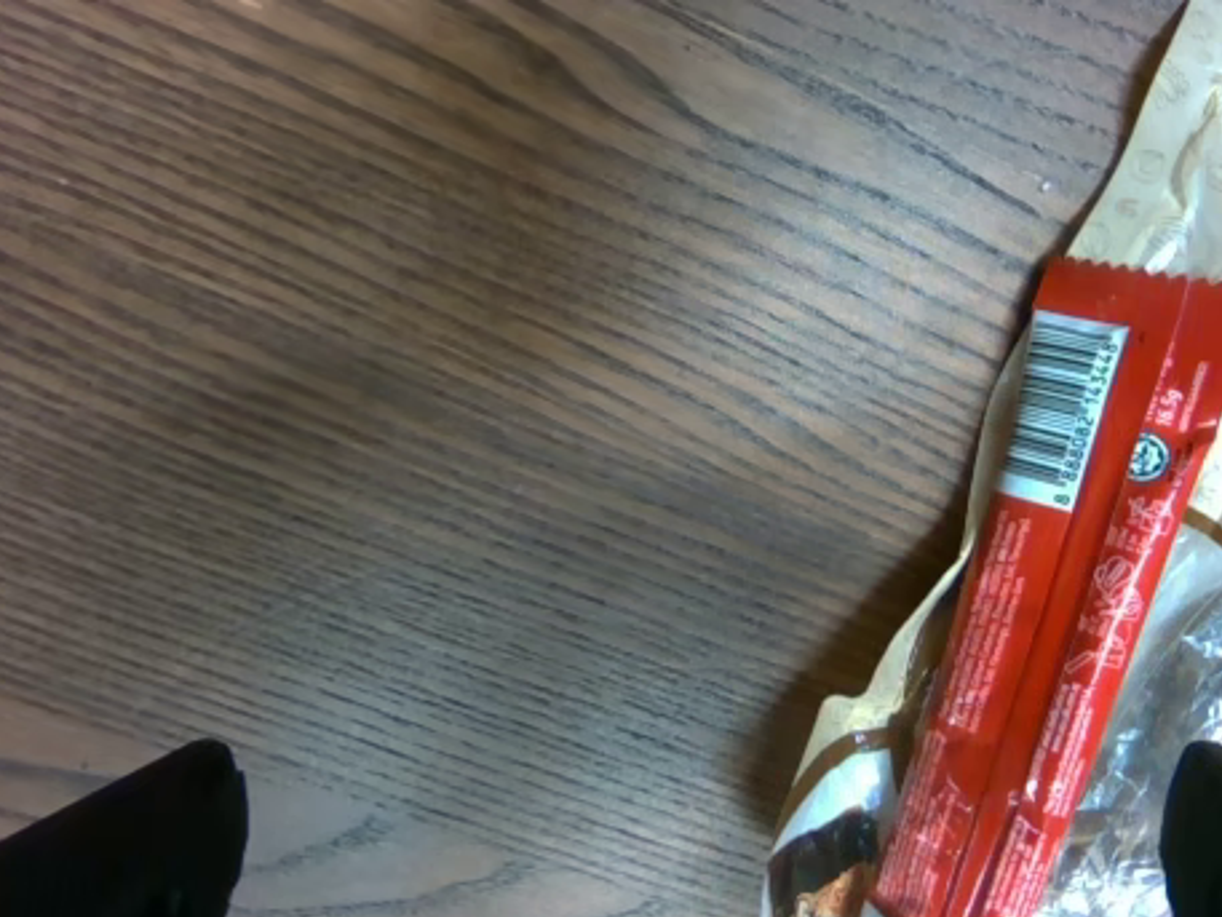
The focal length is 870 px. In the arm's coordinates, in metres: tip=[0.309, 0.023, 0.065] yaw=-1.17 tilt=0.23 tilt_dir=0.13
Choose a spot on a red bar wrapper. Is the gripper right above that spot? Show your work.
Red bar wrapper: at (1137, 335)
Going straight down, the gripper lands at: (664, 567)
Offset right in the picture: about 0.077 m
Offset up in the picture: about 0.047 m
Picture right, in the arm's axes = (cos(yaw), sin(yaw)) = (cos(-1.17), sin(-1.17)) = (0.390, -0.921)
Picture up, in the arm's axes = (-sin(yaw), cos(yaw)) = (0.921, 0.390)
Move = offset right * picture right + offset up * picture up = 0.077 * (0.390, -0.921) + 0.047 * (0.921, 0.390) = (0.073, -0.053) m
New position = tip + move = (0.309, 0.023) + (0.073, -0.053) = (0.382, -0.030) m
Distance to move = sqrt(0.073^2 + (-0.053)^2) = 0.090 m
Lined up (within 0.02 m)? 0.090 >= 0.02, so no
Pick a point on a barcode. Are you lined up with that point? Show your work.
Barcode: at (1073, 346)
Going straight down, the gripper lands at: (664, 567)
Offset right in the picture: about 0.070 m
Offset up in the picture: about 0.044 m
Picture right, in the arm's axes = (cos(yaw), sin(yaw)) = (cos(-1.17), sin(-1.17)) = (0.390, -0.921)
Picture up, in the arm's axes = (-sin(yaw), cos(yaw)) = (0.921, 0.390)
Move = offset right * picture right + offset up * picture up = 0.070 * (0.390, -0.921) + 0.044 * (0.921, 0.390) = (0.068, -0.047) m
New position = tip + move = (0.309, 0.023) + (0.068, -0.047) = (0.377, -0.024) m
Distance to move = sqrt(0.068^2 + (-0.047)^2) = 0.083 m
Lined up (within 0.02 m)? 0.083 >= 0.02, so no
